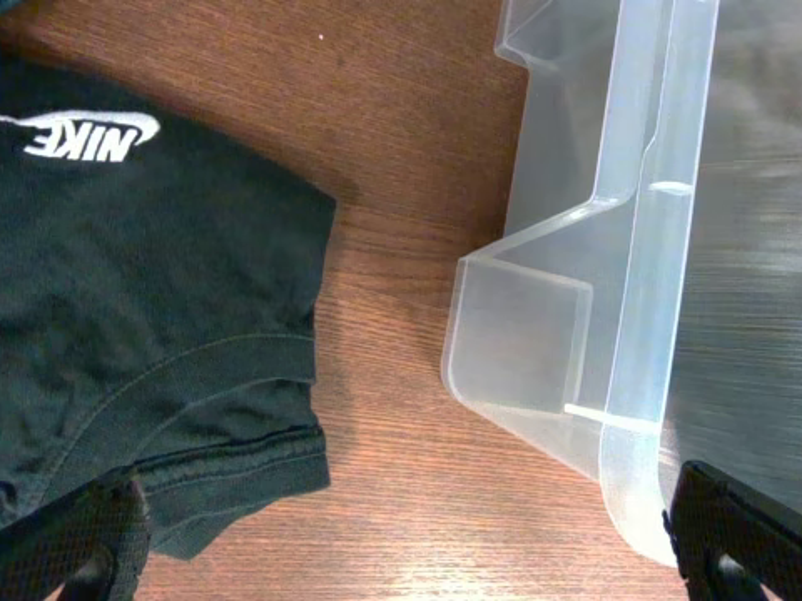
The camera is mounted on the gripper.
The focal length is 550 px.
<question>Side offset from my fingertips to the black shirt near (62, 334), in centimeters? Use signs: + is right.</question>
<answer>-10.7</answer>
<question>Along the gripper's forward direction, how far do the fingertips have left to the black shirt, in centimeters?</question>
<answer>7.3</answer>
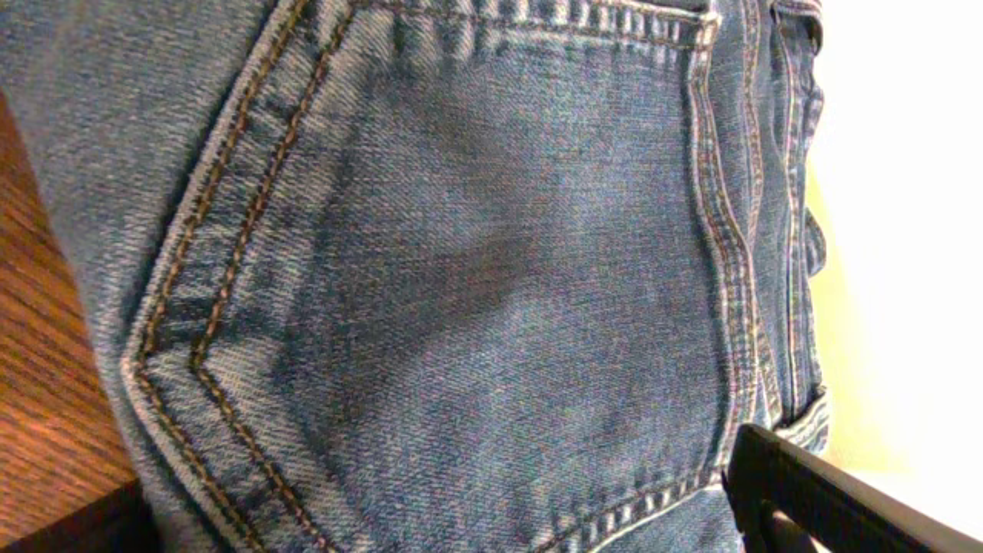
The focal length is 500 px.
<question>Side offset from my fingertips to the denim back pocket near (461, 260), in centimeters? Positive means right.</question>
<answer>-0.5</answer>
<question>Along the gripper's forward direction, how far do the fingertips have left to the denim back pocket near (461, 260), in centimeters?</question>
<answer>1.9</answer>
